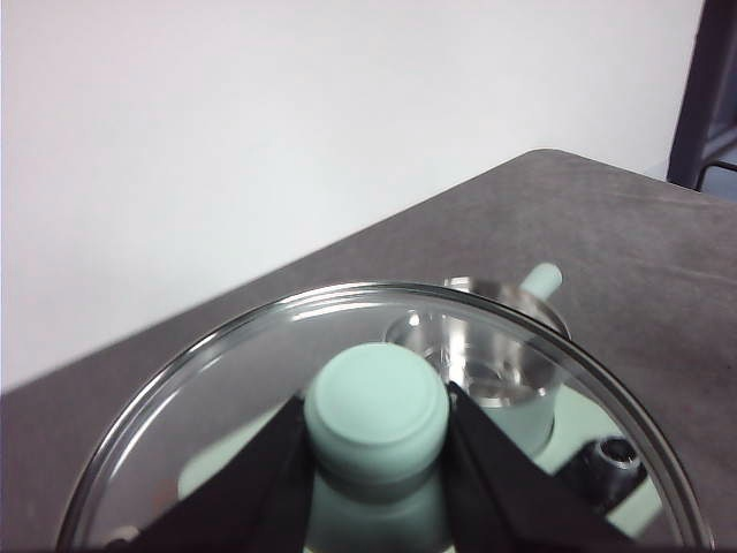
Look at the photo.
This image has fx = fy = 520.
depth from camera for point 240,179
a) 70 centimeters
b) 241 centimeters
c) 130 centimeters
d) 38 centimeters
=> a)
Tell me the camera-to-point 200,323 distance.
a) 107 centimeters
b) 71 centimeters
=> b)
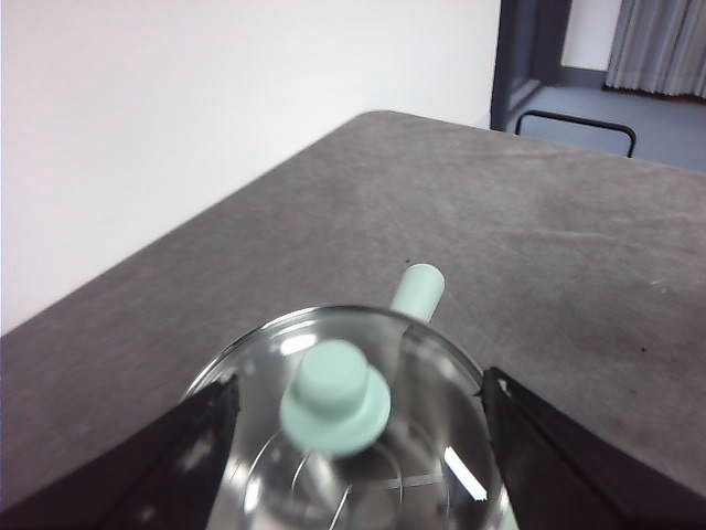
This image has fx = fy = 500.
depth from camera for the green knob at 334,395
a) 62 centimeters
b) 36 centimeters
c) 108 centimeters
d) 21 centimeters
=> d)
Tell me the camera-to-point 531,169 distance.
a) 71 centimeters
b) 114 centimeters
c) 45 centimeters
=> a)
